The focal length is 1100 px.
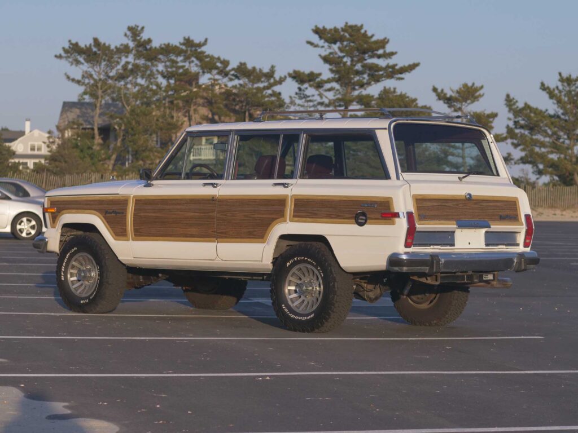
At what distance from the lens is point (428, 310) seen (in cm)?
1202

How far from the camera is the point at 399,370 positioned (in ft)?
28.9

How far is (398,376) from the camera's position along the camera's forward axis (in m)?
8.48

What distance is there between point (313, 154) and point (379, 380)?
357 cm

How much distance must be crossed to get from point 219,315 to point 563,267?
34.1ft

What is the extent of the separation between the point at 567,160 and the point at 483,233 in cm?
6103

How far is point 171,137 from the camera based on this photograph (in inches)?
2926

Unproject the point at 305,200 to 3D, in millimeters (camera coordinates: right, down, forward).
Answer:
(164, -159, 10852)

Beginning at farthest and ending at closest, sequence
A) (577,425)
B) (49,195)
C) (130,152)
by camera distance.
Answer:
(130,152) → (49,195) → (577,425)

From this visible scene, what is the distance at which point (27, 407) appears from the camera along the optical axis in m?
7.05

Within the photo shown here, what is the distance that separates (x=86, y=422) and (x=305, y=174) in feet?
16.6

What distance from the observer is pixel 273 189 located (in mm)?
11141

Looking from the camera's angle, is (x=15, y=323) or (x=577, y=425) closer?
(x=577, y=425)

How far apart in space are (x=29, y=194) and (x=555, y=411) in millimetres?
21504

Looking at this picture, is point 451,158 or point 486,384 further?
point 451,158

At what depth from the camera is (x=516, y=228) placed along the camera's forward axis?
36.3 feet

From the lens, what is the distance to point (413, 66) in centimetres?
6681

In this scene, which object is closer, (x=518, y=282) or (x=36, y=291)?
(x=36, y=291)

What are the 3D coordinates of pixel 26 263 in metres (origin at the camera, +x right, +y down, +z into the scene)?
(-4.70, 0.84, 19.69)

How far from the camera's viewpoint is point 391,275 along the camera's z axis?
1084 centimetres

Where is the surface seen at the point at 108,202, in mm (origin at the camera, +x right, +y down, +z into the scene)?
(-2021, -155, 12312)

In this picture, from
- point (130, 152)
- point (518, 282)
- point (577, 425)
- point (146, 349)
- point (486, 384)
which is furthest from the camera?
point (130, 152)

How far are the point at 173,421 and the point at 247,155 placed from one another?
5382 millimetres
